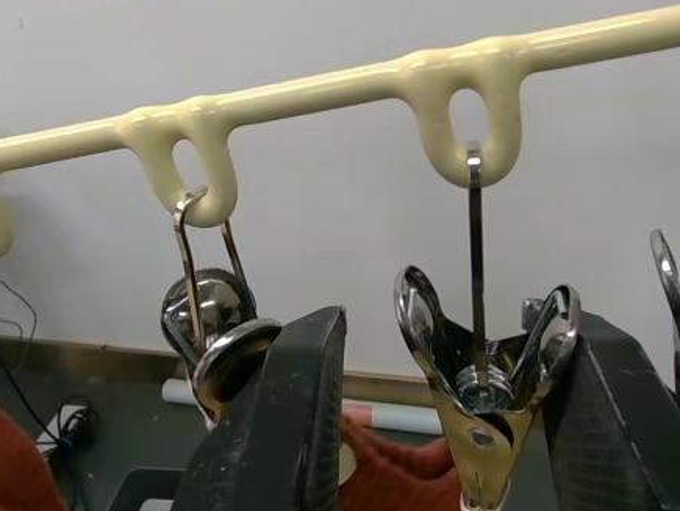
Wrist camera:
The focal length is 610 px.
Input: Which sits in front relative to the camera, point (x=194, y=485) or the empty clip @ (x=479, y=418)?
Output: point (x=194, y=485)
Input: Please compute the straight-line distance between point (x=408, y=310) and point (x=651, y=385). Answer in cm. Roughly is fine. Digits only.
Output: 4
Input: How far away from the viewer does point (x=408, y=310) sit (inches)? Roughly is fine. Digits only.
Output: 4
